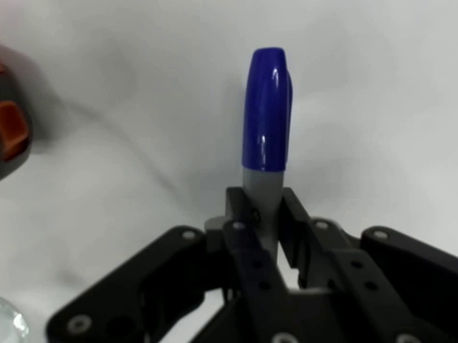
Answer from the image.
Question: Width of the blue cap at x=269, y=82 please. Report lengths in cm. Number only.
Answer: 1.8

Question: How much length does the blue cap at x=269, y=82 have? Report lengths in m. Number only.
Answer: 0.048

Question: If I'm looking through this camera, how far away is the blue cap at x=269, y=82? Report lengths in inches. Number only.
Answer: 5.3

